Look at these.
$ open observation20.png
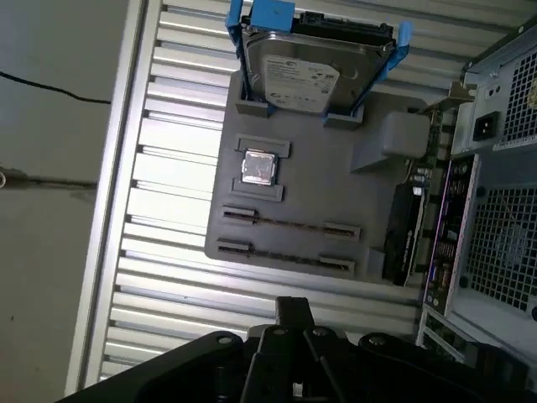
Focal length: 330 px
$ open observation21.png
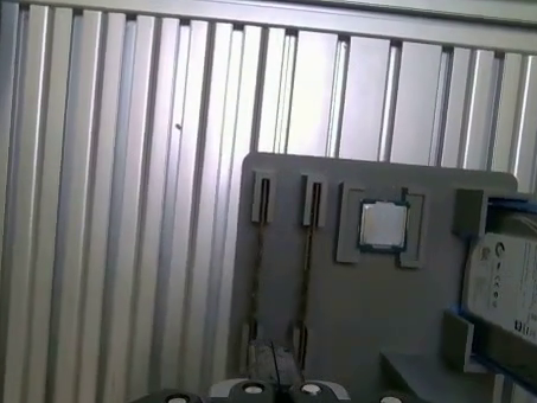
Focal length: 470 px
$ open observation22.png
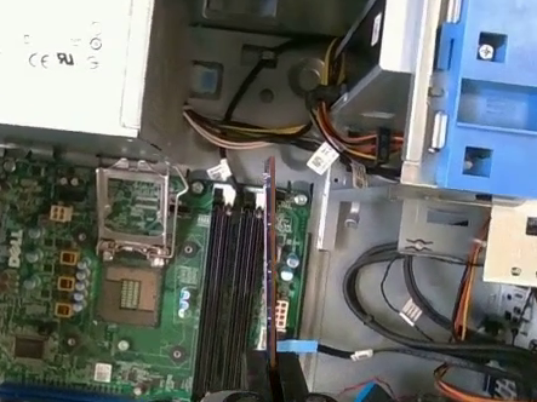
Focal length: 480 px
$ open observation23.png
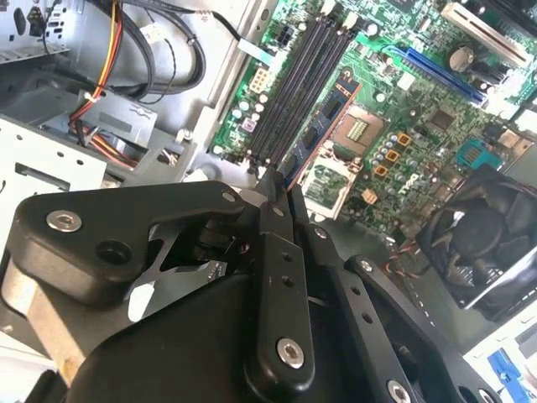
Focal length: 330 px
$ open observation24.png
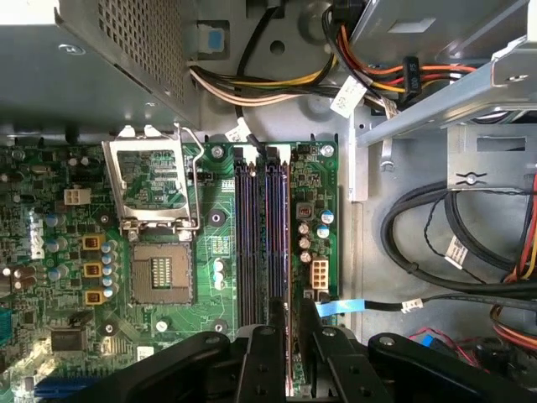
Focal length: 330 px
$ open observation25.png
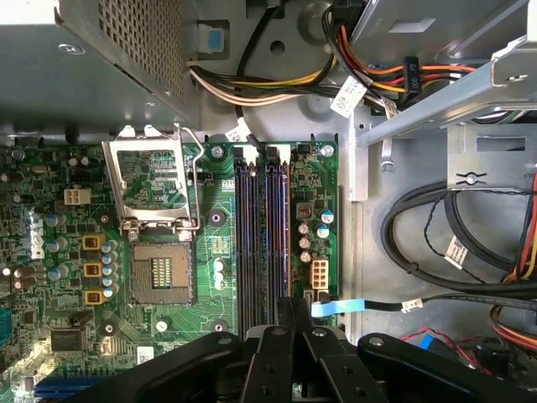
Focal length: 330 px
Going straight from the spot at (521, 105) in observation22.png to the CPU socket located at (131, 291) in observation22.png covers 25.8 centimetres.
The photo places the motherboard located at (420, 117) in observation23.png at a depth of 31.6 centimetres.
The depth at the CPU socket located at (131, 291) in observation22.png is 33.0 centimetres.
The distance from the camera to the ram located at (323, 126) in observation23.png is 13.9 centimetres.
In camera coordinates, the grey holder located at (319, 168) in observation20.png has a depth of 35.7 centimetres.
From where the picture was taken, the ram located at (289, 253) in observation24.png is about 20.8 centimetres away.
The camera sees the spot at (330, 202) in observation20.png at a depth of 35.7 centimetres.
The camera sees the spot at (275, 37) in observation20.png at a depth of 21.4 centimetres.
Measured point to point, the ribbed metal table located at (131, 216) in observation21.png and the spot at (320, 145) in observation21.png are 15.1 centimetres apart.
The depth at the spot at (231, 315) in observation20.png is 36.9 centimetres.
